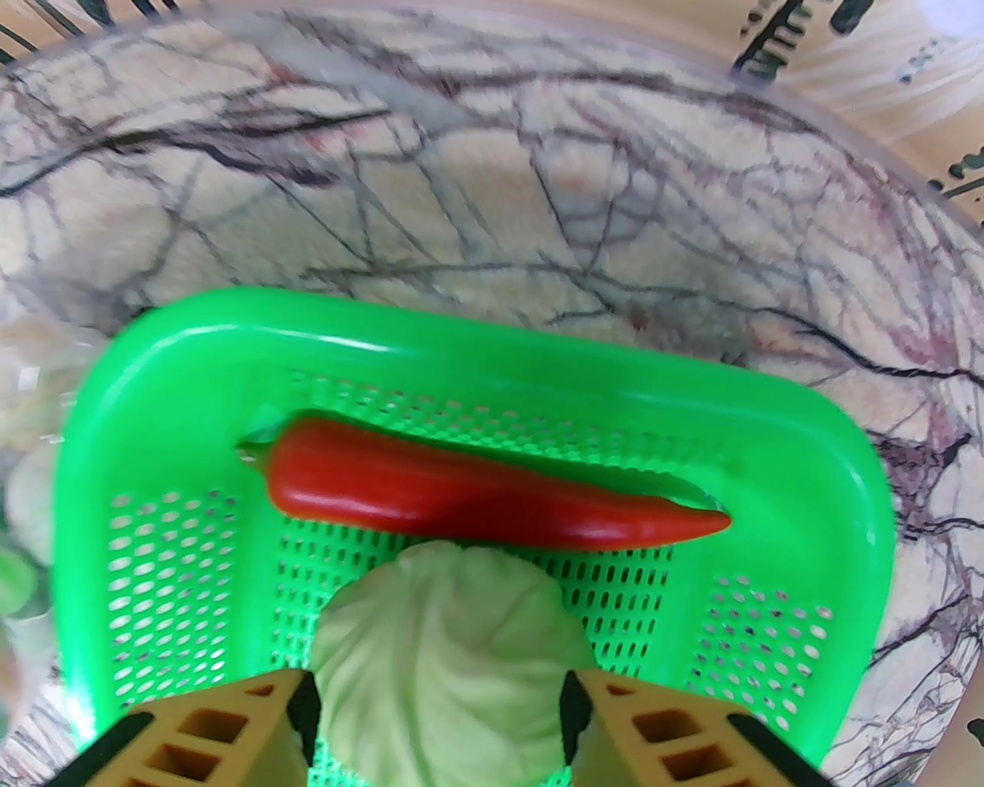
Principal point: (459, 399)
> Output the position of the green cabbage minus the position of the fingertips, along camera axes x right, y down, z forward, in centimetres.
(-0.1, 2.1, 3.9)
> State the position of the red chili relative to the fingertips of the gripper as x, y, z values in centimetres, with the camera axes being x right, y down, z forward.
(0.4, -1.3, 8.7)
